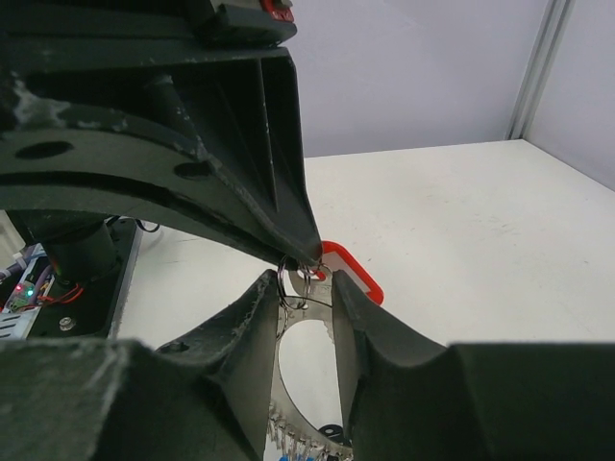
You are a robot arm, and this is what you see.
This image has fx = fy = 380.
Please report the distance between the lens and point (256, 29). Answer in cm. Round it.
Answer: approx. 10 centimetres
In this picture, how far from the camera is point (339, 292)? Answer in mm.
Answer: approx. 118 millimetres
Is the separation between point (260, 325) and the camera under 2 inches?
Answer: no
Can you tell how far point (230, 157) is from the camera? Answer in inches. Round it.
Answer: approx. 4 inches
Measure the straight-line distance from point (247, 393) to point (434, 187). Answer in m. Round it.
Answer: approx. 0.56 metres
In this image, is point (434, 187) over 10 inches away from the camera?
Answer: yes
